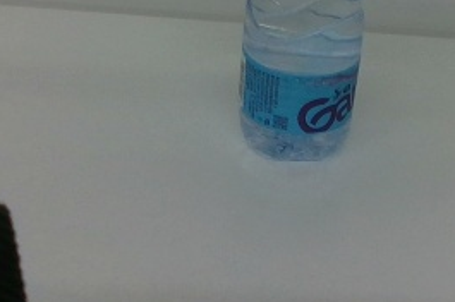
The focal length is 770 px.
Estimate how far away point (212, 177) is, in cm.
43.2
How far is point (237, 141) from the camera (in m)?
0.47
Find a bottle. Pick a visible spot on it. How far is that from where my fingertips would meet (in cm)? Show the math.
Where the fingertips would meet: at (332, 271), depth: about 11.9 cm
Bottle: at (303, 14), depth: about 38.6 cm
Ahead = object depth - fingertip depth = 38.6 - 11.9 = 26.7 cm
Right of the fingertips: about 0.2 cm
Down from the fingertips: about -5.6 cm
Distance = sqrt(ahead^2 + right^2 + down^2) = sqrt(26.7^2 + 0.2^2 + (-5.6)^2) = 27.3 cm
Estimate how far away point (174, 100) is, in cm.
49.9
